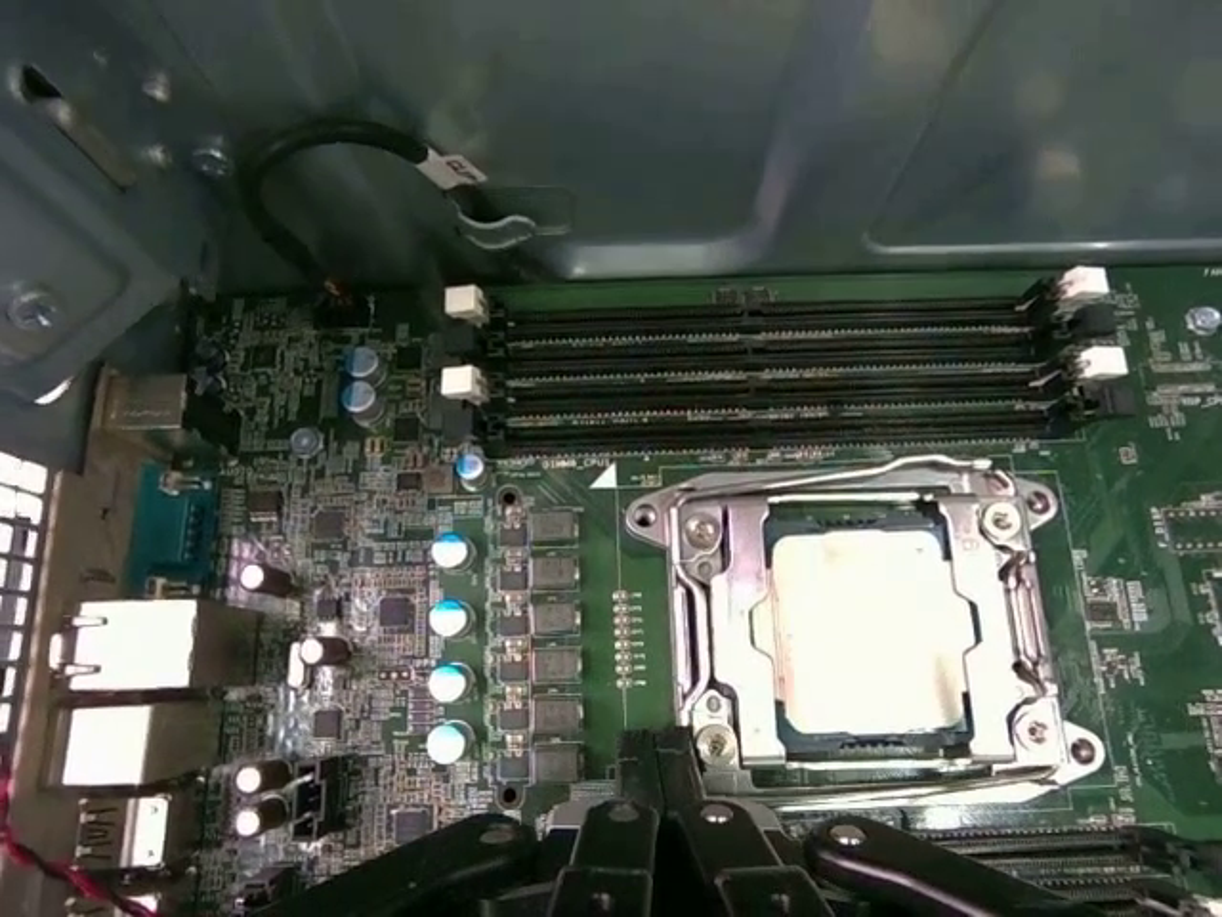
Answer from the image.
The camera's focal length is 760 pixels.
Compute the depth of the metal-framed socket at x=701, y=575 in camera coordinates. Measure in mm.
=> Approximately 174 mm.
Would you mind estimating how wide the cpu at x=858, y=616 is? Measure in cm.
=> Approximately 4.4 cm.
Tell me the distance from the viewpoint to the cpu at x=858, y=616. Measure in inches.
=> Approximately 6.6 in.
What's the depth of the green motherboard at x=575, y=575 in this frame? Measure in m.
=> Approximately 0.174 m.
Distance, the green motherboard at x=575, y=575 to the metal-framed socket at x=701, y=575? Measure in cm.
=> Approximately 2.9 cm.
